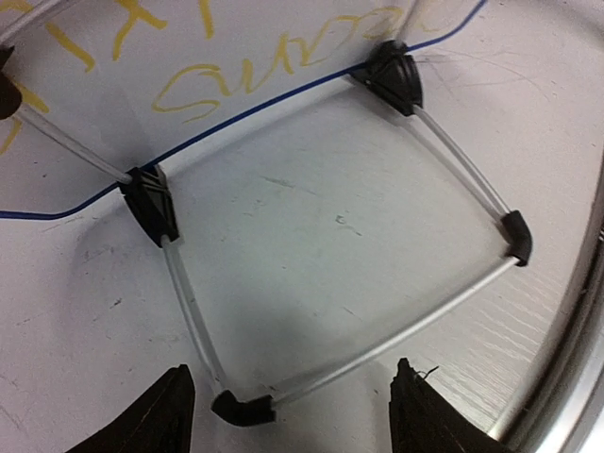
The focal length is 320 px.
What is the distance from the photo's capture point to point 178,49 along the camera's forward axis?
9.4 cm

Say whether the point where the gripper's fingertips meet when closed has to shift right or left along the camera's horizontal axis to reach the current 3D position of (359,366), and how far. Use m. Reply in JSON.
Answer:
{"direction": "right", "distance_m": 0.026}

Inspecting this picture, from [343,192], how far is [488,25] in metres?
0.223

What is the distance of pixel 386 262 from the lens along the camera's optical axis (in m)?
0.138

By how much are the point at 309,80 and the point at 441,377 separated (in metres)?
0.157

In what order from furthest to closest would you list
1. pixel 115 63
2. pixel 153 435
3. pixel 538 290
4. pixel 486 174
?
1. pixel 486 174
2. pixel 538 290
3. pixel 115 63
4. pixel 153 435

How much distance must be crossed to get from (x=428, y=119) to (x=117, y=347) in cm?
21.6

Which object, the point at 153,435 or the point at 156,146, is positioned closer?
the point at 153,435

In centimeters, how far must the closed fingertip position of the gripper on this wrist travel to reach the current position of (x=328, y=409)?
3.2

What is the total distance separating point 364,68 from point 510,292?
0.484ft

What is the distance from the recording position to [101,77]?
8.6 cm

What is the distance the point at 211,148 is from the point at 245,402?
157 millimetres

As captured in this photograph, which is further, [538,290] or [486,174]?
[486,174]

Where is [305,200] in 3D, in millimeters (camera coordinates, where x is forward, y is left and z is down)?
(165, -6, -10)

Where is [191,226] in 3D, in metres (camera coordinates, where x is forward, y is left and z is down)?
(0.177, 0.058, 0.004)

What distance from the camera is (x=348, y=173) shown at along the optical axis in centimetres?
16.8

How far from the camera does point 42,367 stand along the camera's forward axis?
0.501 ft

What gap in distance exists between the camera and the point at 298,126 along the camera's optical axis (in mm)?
195

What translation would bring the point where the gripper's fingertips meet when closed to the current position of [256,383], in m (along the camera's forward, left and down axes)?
(0.030, 0.016, 0.017)

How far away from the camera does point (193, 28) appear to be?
89 mm

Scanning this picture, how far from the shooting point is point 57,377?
14.7 cm

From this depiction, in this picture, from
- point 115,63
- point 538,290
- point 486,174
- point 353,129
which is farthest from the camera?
point 353,129

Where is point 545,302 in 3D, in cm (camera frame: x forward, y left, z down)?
(10.7, -10.9, 3.6)

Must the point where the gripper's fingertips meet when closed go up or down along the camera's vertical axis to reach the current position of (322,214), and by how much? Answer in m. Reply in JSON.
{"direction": "up", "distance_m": 0.055}

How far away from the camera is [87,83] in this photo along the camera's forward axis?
84 mm

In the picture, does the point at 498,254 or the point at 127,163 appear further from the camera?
the point at 127,163

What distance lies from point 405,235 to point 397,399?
7.8cm
